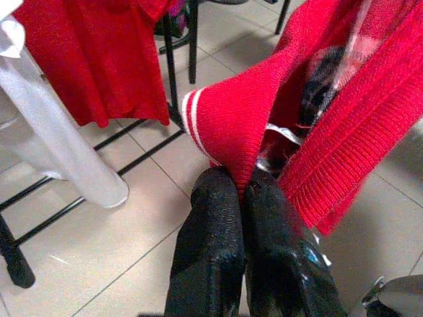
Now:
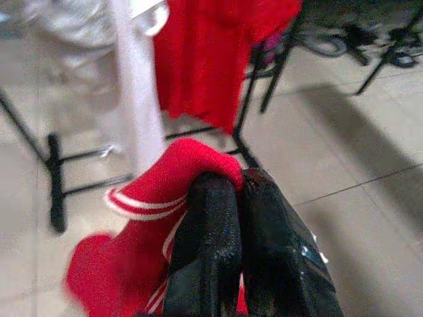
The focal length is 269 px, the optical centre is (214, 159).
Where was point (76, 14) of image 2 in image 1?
out of view
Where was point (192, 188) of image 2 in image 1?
on the gripper
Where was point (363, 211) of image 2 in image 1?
hidden
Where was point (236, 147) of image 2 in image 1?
[179, 128]
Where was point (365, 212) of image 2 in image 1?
hidden
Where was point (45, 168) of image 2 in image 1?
out of view
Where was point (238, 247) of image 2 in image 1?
on the gripper
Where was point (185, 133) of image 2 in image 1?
[123, 132]
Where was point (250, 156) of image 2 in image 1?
hidden
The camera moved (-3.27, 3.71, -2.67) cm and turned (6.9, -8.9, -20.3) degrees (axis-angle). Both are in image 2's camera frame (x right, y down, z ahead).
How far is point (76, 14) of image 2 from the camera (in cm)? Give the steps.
Same point in image 1: out of view, so can't triangulate
Depth by eye ≈ 44.1 cm
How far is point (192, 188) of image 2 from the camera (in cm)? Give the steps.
Same point in image 1: it moves with the camera, so can't triangulate
Depth by eye ≈ 8.2 cm
